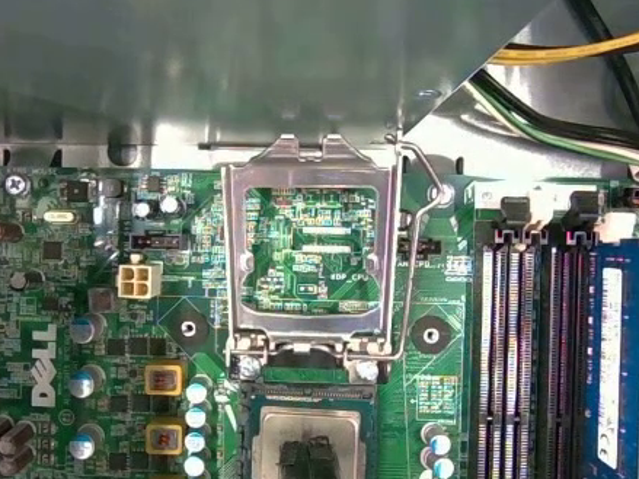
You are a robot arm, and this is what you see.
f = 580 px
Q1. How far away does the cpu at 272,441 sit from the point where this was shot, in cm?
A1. 17.3

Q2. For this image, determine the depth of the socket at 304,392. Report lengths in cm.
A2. 17.7

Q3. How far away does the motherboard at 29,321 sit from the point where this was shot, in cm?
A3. 17.7

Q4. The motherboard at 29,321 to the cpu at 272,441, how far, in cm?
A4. 8.6

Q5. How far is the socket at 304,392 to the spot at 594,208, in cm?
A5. 9.8

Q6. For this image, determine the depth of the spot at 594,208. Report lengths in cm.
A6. 16.3

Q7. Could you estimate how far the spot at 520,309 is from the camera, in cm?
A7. 17.9

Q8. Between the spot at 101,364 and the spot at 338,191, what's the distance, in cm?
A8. 9.3

